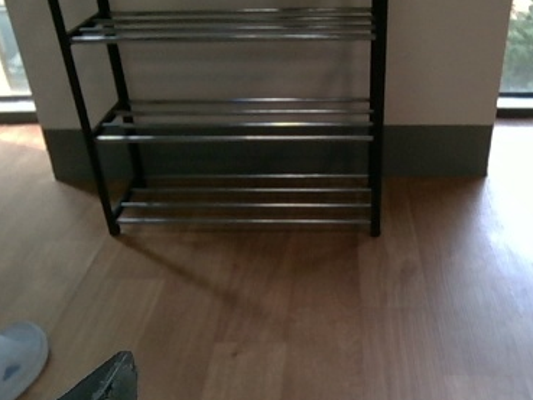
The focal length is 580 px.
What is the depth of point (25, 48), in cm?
113.6
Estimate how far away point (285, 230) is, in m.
1.083
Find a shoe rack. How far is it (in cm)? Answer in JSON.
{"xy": [356, 189], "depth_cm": 117.4}
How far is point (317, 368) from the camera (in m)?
0.777
